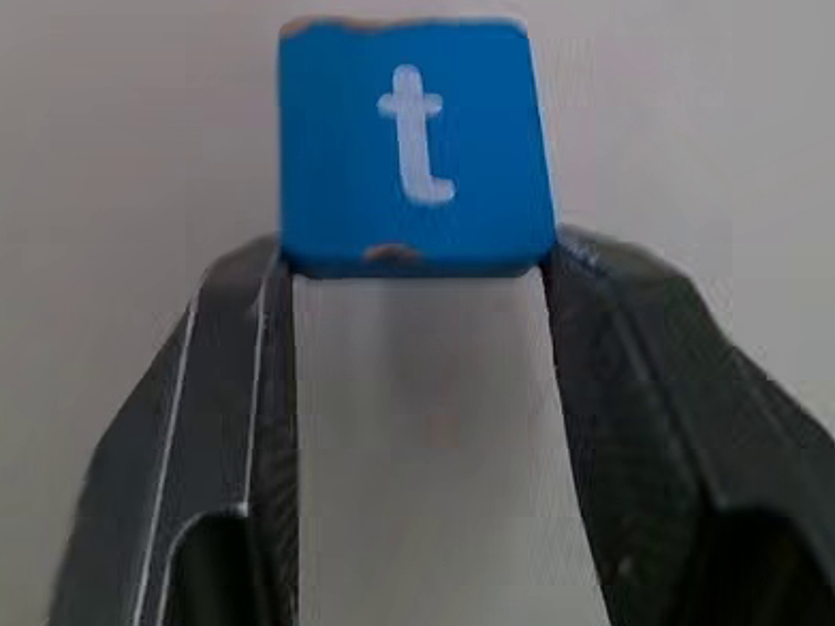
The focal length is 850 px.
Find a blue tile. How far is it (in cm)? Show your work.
Position in the image: (415, 171)
Opposite edges: (281, 149), (544, 145)
Apparent size = sqrt((544 - 281)**2 + (149 - 145)**2) = 263 px
Actual size ~ 3.0 cm
Depth = focal length * actual size / apparent size = 850 * 3.0 / 263 = 9.7 cm
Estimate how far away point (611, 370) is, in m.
0.071
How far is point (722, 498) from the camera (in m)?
0.057
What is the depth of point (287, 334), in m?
0.085
